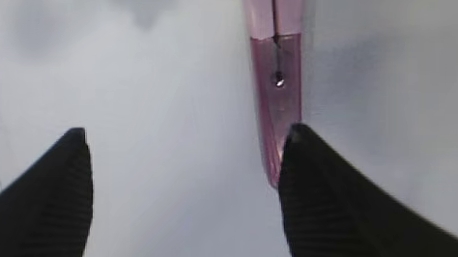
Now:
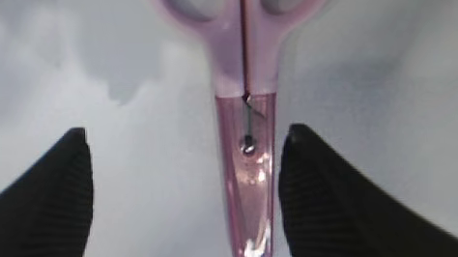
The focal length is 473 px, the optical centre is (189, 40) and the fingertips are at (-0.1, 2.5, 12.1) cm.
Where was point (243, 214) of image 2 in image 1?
[275, 140]
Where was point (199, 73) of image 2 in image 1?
[236, 19]
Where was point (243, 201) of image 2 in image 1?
[275, 127]
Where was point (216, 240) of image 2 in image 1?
[252, 165]
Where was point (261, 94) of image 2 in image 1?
[288, 34]
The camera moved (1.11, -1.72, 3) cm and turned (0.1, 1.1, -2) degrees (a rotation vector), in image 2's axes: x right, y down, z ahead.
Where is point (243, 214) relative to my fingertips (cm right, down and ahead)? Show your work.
Same point in image 1: (275, 140)
Lens distortion: small
Without the rotation = (275, 140) rotated by (-0.1, -1.1, 2) degrees = (262, 143)
Parallax in y = 143 - 214 = -71 px
Pixels from centre = 143 - 40 = 103 px
Depth = (focal length * move down - pixels from centre * move ahead) / parallax = (473 * (-1.72) - 103 * 3) / (-71) = (-813.56 - 309) / (-71) = -1122.56 / (-71) = 15.8 cm
Right of the camera = (x - centre x) * depth / focal length = (243 - 189) * 15.8 / 473 = 1.8 cm
Down from the camera = (y - centre y) * depth / focal length = (214 - 40) * 15.8 / 473 = 5.8 cm
From the fingertips = (right, down, depth) - fingertips = (1.8, 5.8, 15.8) - (-0.1, 2.5, 12.1) = (1.9, 3.3, 3.7) cm
Between the fingers? no
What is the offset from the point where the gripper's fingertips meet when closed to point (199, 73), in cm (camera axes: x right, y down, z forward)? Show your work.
Same point in image 1: (236, 19)
Lens distortion: small
Without the rotation = (236, 19) rotated by (-0.1, -1.1, 2) degrees = (228, 21)
Parallax in y = 21 - 73 = -52 px
Pixels from centre = 21 - 40 = -19 px
Depth = (focal length * move down - pixels from centre * move ahead) / parallax = (473 * (-1.72) - (-19) * 3) / (-52) = (-813.56 - (-57)) / (-52) = -756.56 / (-52) = 14.5 cm
Right of the camera = (x - centre x) * depth / focal length = (199 - 189) * 14.5 / 473 = 0.3 cm
Down from the camera = (y - centre y) * depth / focal length = (73 - 40) * 14.5 / 473 = 1.0 cm
From the fingertips = (right, down, depth) - fingertips = (0.3, 1.0, 14.5) - (-0.1, 2.5, 12.1) = (0.4, -1.5, 2.4) cm
Between the fingers? no
